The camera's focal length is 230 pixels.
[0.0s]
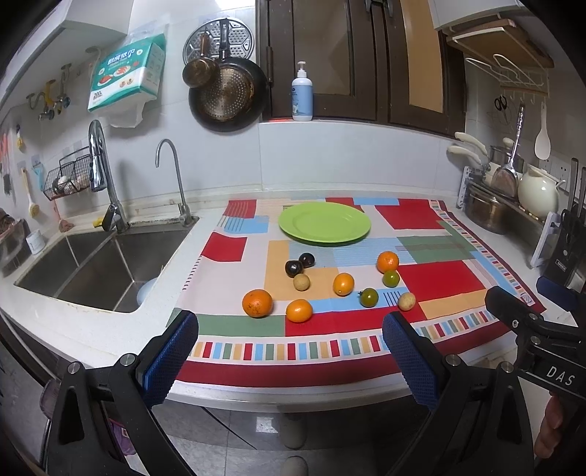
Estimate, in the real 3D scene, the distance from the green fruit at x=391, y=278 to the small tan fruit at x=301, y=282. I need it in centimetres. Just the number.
14.7

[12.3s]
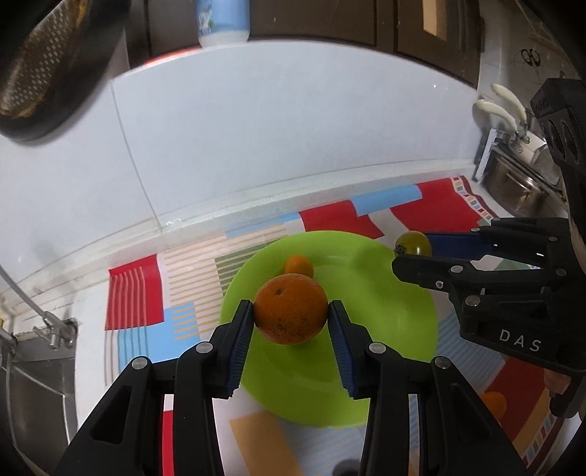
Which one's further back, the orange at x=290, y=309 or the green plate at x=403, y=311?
green plate

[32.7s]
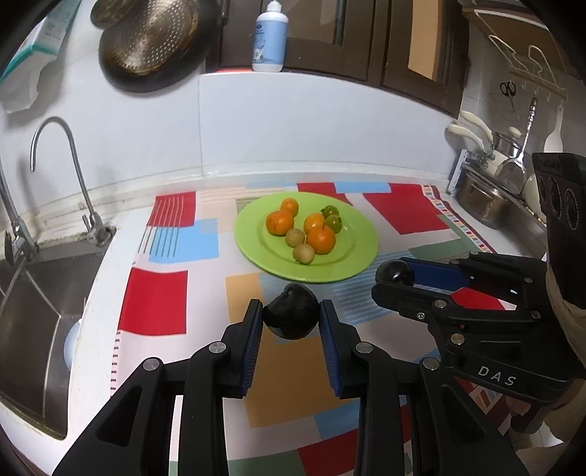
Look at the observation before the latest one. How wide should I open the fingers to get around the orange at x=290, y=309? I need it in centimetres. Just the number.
3.8

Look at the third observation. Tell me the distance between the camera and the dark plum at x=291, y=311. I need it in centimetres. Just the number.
11.1

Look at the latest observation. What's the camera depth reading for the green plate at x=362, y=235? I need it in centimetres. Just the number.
34.4

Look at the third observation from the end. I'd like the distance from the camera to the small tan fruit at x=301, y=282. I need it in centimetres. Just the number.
34.1

